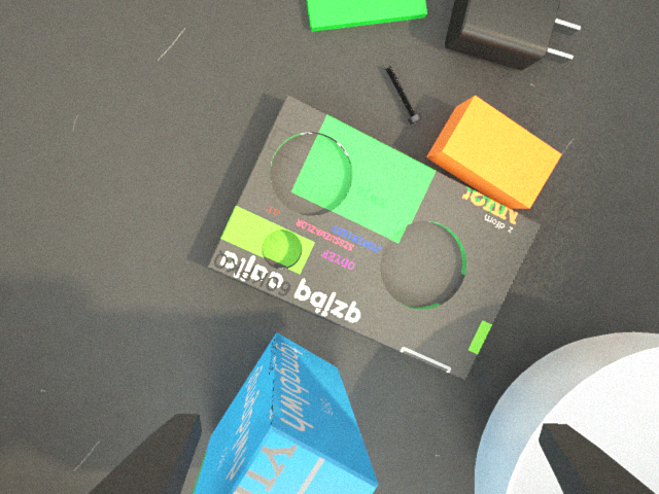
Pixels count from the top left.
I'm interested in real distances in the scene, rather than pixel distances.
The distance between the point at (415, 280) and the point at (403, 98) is 82 millimeters.
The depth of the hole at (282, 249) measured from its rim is 6 millimeters.
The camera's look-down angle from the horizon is 82°.
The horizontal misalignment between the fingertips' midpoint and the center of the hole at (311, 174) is 78 millimeters.
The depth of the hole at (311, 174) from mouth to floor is 4 millimeters.
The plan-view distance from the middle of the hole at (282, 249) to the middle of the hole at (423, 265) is 63 millimeters.
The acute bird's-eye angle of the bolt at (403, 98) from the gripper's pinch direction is 59°.
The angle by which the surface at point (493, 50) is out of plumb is 1°.
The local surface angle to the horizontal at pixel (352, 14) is 0°.
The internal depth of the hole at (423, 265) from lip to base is 4 millimeters.
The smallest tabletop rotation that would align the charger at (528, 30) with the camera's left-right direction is 13°.
